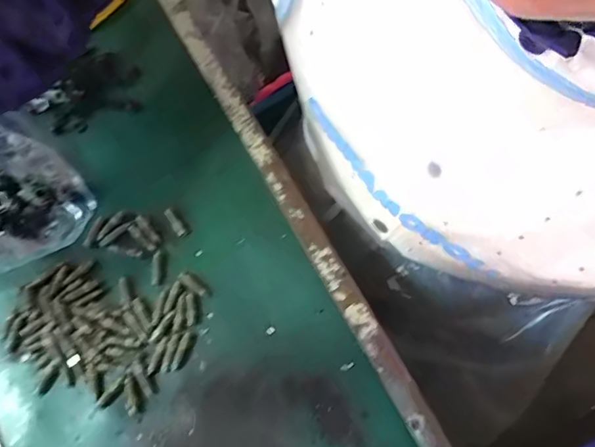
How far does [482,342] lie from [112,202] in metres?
0.39

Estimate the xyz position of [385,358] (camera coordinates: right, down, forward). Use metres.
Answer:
(0.067, 0.103, 0.364)

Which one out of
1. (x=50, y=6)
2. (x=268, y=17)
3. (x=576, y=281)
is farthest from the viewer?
(x=268, y=17)

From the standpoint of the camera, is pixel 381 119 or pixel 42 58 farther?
pixel 42 58

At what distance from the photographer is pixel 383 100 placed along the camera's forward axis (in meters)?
0.28

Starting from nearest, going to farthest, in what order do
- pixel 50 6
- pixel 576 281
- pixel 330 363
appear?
pixel 576 281 < pixel 50 6 < pixel 330 363

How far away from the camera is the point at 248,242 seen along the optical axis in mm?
396

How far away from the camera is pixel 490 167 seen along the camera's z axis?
24.8 centimetres

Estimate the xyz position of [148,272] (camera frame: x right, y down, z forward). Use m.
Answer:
(-0.123, 0.040, 0.391)

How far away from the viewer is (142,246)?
39.2 cm

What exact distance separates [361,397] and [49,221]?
0.29 meters

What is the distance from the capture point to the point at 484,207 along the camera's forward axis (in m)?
0.26

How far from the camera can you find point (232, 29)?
716 mm

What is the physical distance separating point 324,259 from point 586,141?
8.54 inches

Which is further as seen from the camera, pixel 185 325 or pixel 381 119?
pixel 185 325

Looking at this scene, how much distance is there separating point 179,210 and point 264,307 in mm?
112

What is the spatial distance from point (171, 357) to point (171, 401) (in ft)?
0.10

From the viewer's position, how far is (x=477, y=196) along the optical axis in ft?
0.86

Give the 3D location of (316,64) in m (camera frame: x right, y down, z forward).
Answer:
(0.012, -0.098, 0.295)

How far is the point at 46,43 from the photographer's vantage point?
1.056 ft

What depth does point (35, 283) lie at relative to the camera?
15.17 inches

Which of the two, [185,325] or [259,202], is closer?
[185,325]

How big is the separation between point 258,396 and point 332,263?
117mm
